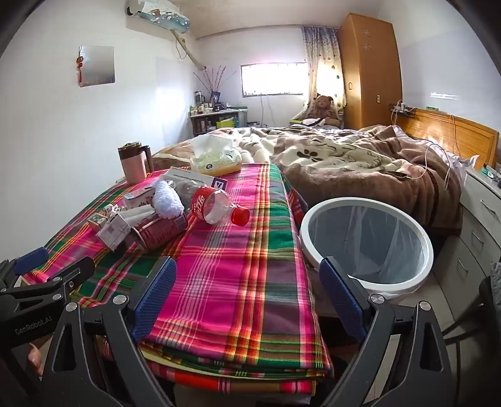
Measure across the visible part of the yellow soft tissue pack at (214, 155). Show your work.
Physical size: about 13.4 cm
Opposite edges: (194, 156), (240, 154)
Size in pixels = sqrt((240 - 194)^2 + (156 - 154)^2) = 46 px
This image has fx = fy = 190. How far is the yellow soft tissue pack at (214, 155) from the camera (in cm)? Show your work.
Depth = focal length * physical size / size in pixels = 190 * 13.4 / 46 = 55.3 cm
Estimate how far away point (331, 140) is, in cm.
86.6
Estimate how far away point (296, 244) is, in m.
0.264
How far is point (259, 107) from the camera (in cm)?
253.5
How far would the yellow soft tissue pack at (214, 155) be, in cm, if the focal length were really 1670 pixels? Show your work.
Depth = focal length * physical size / size in pixels = 1670 * 13.4 / 46 = 486.5 cm
